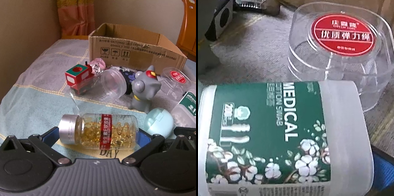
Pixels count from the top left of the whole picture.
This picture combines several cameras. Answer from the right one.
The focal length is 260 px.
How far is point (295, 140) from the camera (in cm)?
11.4
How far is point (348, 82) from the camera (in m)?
0.14
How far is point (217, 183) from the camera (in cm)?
10.5
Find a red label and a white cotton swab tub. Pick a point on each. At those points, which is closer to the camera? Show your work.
Red label: at (341, 51), depth ~ 15.6 cm
White cotton swab tub: at (281, 142), depth ~ 11.3 cm
Compare the depths: 11.3 < 15.6
Closer: white cotton swab tub
